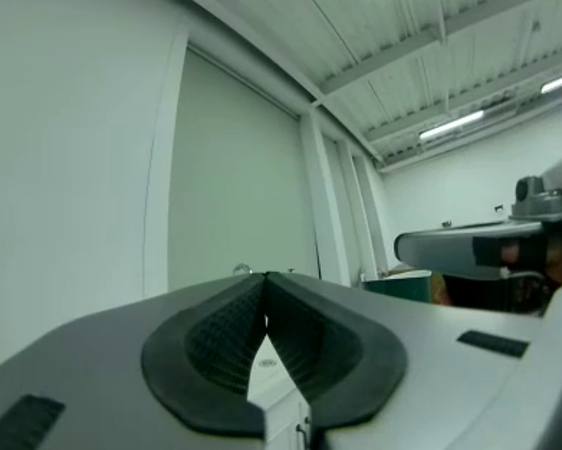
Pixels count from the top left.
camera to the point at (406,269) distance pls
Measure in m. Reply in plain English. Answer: I'd say 3.1 m.
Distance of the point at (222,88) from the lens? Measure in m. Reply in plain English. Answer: 1.3 m or so.
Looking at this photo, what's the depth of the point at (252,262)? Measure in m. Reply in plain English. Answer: Its depth is about 1.3 m.
